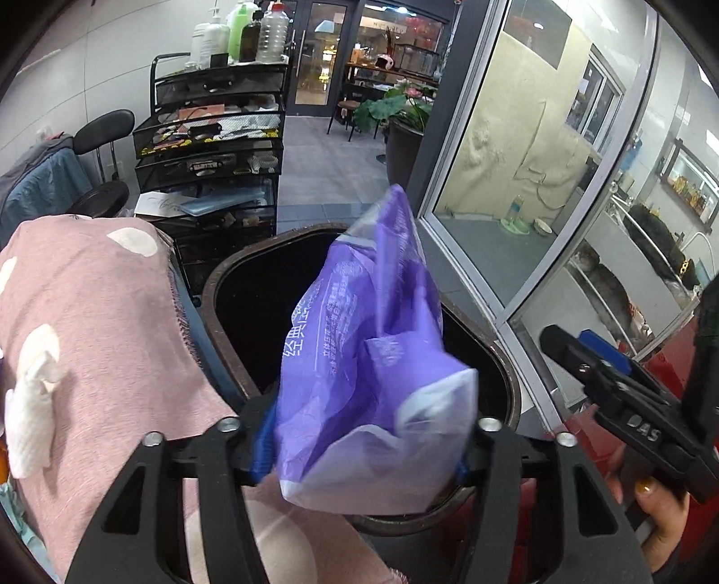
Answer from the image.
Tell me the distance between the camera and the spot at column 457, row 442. 6.6 centimeters
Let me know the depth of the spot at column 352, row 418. 7.8 centimeters
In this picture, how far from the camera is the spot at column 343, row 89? 296.3 centimeters
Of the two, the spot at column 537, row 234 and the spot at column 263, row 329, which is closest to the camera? The spot at column 263, row 329
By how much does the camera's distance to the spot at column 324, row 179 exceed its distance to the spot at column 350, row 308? 195.4 centimeters
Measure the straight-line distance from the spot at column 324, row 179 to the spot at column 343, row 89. 213.4 centimeters
